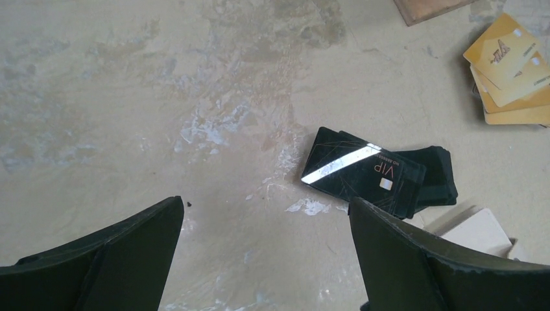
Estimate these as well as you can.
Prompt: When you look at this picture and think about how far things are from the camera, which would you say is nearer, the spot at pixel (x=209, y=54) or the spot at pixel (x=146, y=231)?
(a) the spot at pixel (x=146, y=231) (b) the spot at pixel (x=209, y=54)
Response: a

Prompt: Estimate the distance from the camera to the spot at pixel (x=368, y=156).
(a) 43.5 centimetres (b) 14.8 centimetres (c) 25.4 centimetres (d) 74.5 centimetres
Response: c

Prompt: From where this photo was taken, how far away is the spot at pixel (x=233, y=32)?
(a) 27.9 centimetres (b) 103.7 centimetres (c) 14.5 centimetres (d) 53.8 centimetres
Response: a

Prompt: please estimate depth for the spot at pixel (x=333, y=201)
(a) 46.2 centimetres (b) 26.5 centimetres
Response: b

